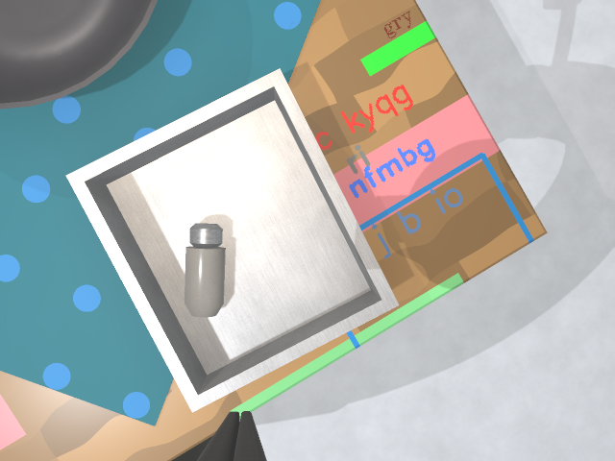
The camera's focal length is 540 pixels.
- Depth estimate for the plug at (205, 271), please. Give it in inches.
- ~12.1 inches.
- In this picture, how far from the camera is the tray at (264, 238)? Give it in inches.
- ~13.1 inches.
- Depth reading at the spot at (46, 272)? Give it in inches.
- ~13.0 inches.
